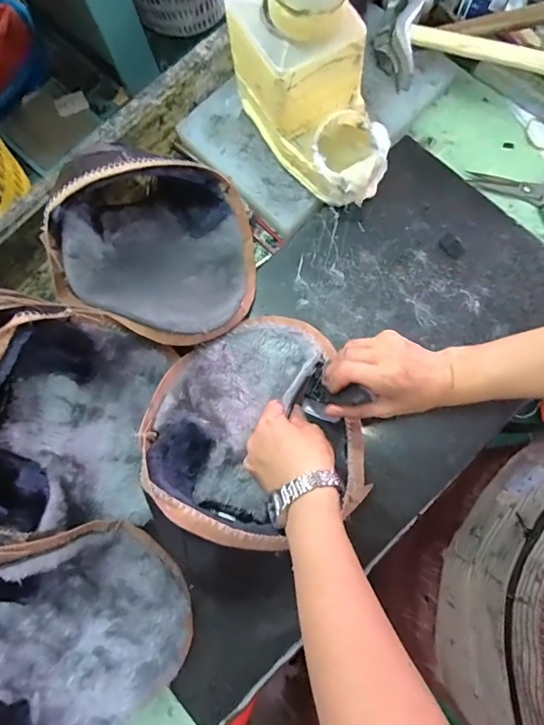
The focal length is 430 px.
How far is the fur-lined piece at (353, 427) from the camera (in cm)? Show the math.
Edges: (258, 317), (258, 551)
Physical span ≈ 21.7 cm
Span in the image = 551 − 317 = 234 px
Distance from the camera = focal length × physical span / span in the image = 430 × 21.7 / 234 = 39.9 cm
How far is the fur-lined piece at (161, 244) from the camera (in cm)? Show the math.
Edges: (40, 238), (253, 240)
Physical span ≈ 23.1 cm
Span in the image = √((253 − 40)² + (240 − 238)²) = 213 px
Distance from the camera = focal length × physical span / span in the image = 430 × 23.1 / 213 = 46.6 cm
